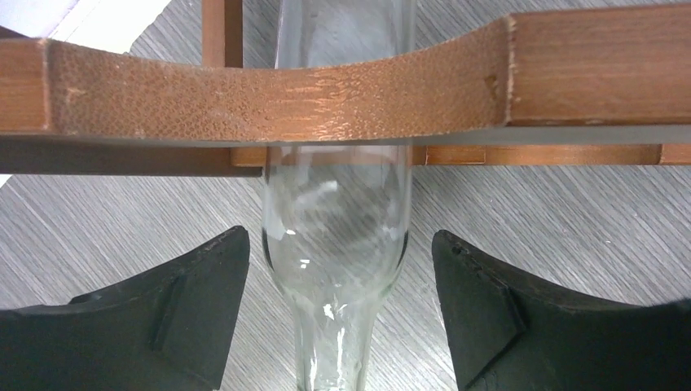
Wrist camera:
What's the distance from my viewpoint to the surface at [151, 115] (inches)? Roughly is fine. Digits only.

3

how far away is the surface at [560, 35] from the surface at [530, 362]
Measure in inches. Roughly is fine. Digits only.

2

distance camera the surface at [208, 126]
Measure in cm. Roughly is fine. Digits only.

7

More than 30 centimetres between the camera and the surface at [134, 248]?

No

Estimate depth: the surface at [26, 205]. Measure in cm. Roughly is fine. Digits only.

23

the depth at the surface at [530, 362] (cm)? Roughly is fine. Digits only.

7

